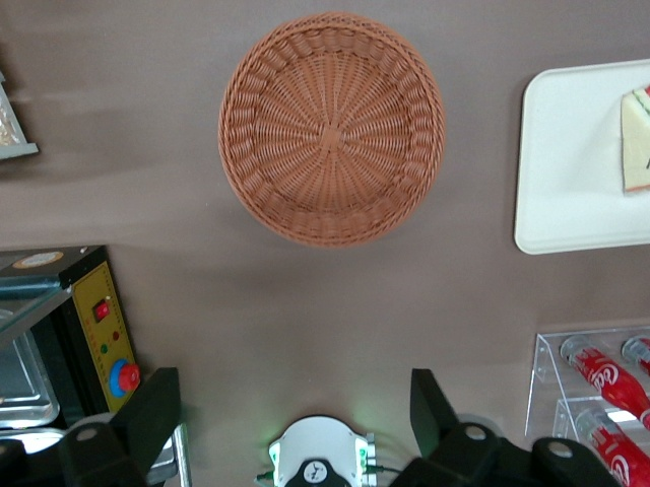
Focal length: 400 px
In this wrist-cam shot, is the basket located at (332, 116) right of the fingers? Yes
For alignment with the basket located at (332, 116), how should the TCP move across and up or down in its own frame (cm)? 2.1 centimeters right, 16.9 centimeters up
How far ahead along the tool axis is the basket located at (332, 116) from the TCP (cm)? 40.9 centimeters
